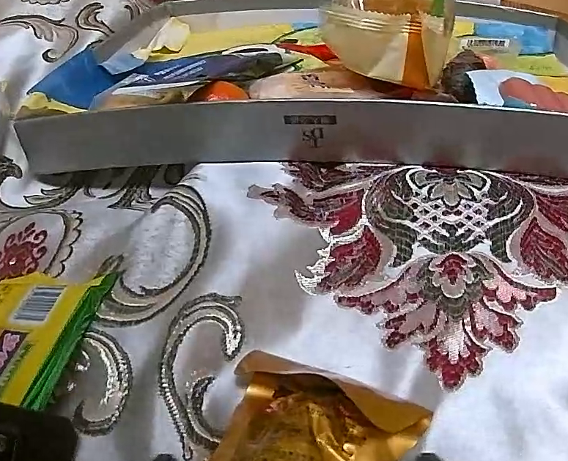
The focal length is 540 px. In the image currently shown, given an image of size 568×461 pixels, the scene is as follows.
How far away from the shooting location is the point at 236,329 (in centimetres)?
18.7

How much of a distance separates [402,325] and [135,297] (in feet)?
0.326

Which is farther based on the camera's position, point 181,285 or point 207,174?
point 207,174

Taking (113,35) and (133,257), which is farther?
(113,35)

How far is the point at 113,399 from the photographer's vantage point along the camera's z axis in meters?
0.169

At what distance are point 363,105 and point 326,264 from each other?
7.8 centimetres

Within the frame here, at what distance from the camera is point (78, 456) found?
15.4 cm

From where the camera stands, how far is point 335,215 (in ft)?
0.756

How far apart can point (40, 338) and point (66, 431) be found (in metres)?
0.041

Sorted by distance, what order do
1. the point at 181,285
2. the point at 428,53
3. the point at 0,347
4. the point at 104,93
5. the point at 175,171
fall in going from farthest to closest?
the point at 104,93
the point at 175,171
the point at 428,53
the point at 181,285
the point at 0,347

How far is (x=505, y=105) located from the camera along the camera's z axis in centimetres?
23.9

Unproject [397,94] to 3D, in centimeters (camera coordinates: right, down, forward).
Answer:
(5.7, -7.1, 26.8)

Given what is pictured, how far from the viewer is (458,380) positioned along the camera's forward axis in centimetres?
17.8

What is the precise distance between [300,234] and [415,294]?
5.2cm

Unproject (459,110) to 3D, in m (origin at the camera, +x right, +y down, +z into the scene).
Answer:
(0.077, -0.056, 0.233)

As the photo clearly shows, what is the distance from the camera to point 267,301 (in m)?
0.199

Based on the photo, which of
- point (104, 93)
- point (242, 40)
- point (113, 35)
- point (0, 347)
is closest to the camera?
point (0, 347)

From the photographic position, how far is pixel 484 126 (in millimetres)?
235

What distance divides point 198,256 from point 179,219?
2.3cm

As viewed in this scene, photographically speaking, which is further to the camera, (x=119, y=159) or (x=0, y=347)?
(x=119, y=159)

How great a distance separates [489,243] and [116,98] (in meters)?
0.210

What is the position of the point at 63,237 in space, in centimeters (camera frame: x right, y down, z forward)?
(-9.7, 0.0, 22.6)

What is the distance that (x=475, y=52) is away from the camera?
0.322m
